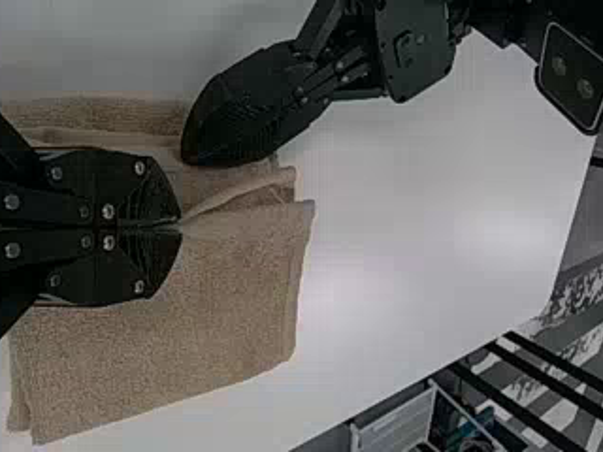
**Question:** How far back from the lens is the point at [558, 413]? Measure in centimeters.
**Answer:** 377.1

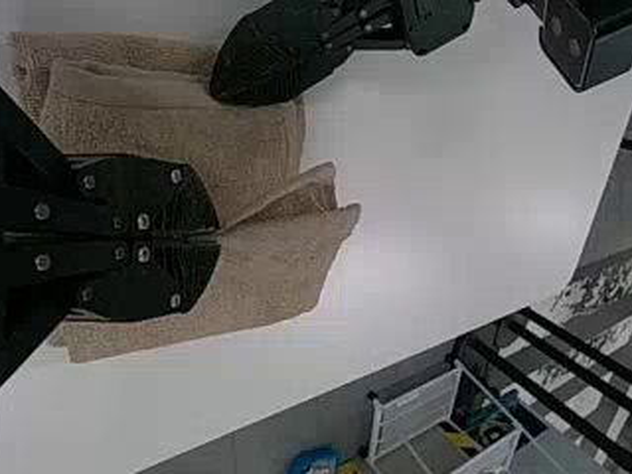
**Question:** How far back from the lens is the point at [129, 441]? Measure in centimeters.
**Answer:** 40.5

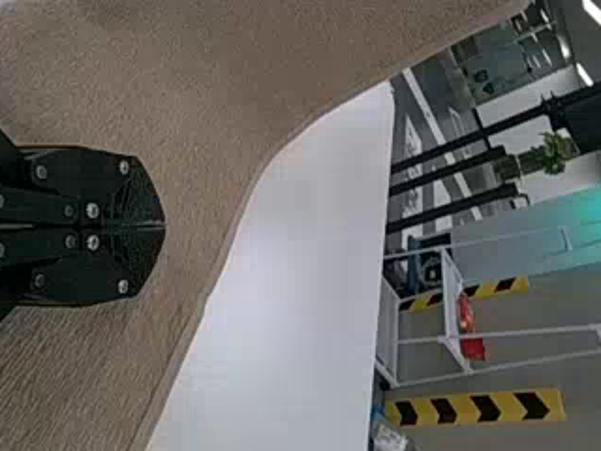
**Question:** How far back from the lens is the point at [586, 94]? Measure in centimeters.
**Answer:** 170.7

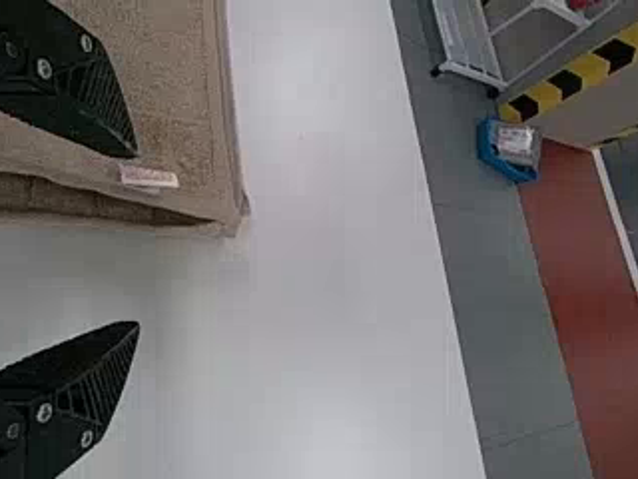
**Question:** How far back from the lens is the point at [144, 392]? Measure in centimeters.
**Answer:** 21.0

